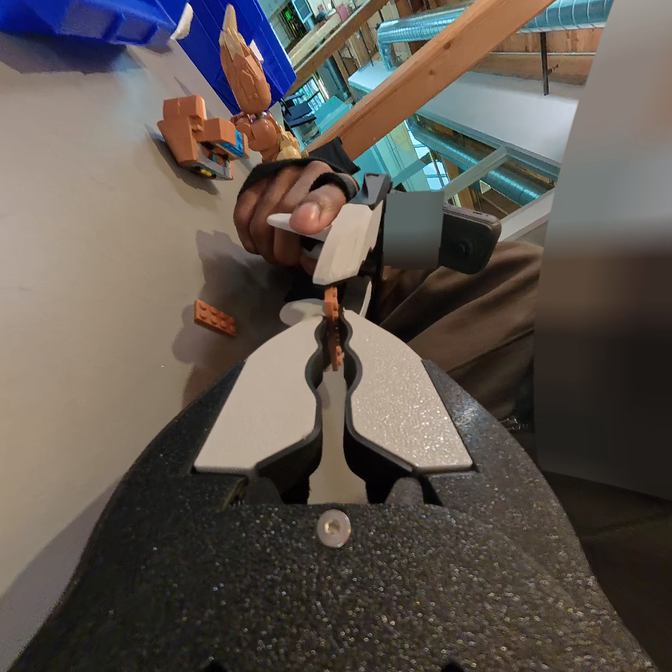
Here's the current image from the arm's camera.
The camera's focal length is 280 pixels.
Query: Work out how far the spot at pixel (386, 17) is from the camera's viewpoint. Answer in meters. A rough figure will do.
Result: Roughly 4.8 m
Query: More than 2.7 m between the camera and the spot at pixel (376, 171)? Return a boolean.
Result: True
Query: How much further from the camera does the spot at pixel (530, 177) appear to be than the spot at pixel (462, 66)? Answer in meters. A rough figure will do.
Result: Roughly 1.8 m
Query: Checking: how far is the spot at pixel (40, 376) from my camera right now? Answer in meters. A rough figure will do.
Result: Roughly 0.1 m
